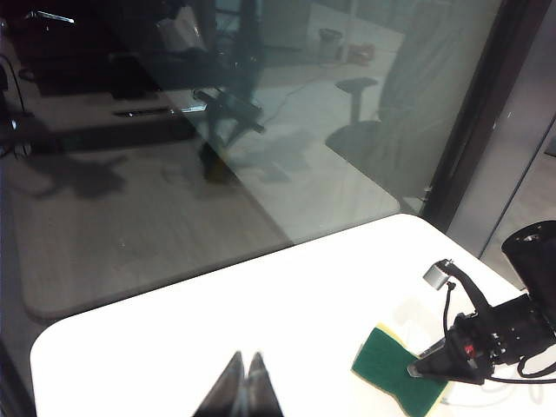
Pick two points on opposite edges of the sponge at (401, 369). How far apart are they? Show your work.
Physical span ≈ 6.2 cm
Edge pixels: (384, 392), (413, 355)
Span in pixels = √((413 − 384)² + (392 − 355)²) = 47 px
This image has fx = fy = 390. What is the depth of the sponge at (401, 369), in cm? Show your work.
Distance = focal length × physical span ÷ span in pixels = 390 × 6.2 ÷ 47 = 51.4 cm
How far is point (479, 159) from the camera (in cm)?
83.2
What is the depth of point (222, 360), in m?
0.52
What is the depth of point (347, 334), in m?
0.57
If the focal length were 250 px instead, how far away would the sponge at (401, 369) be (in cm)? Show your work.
Distance = focal length × physical span ÷ span in pixels = 250 × 6.2 ÷ 47 = 33.0 cm
